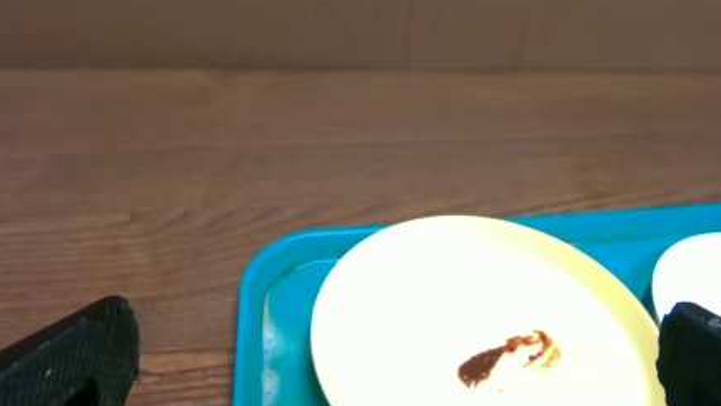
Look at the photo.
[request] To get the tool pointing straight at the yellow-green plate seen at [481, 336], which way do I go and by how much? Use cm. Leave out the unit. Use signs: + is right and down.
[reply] (4.6, 15.8)
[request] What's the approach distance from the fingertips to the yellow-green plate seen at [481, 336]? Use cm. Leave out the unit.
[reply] 14.8
